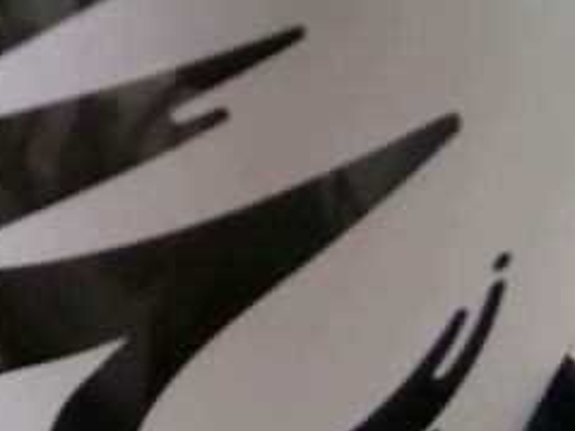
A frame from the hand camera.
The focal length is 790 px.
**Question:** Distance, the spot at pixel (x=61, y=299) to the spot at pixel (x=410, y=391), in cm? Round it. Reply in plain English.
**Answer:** Just about 3 cm.

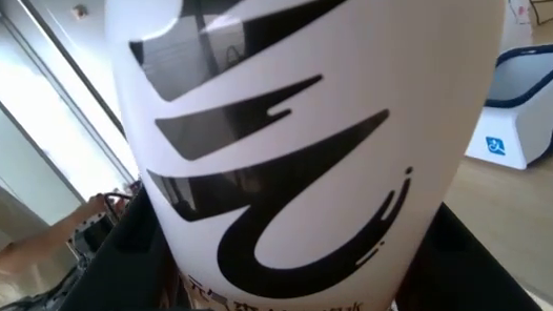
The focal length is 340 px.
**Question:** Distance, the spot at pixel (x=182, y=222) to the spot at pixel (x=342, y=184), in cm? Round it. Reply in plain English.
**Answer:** Just about 3 cm.

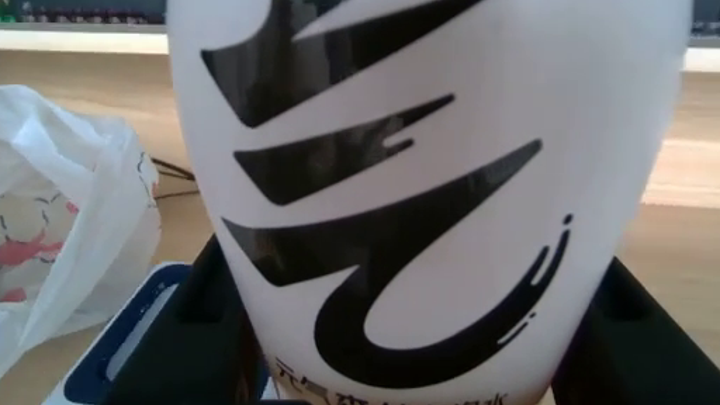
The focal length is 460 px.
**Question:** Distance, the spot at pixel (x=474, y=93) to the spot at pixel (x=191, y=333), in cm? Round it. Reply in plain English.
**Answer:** Just about 6 cm.

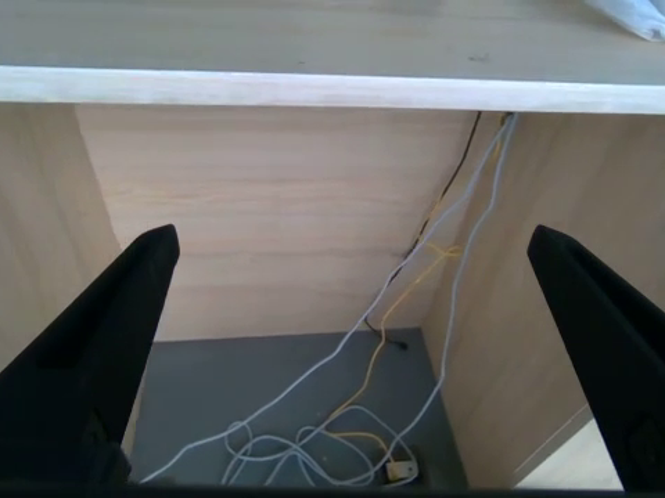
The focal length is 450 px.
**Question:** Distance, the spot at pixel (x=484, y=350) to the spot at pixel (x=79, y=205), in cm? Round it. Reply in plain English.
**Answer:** Just about 84 cm.

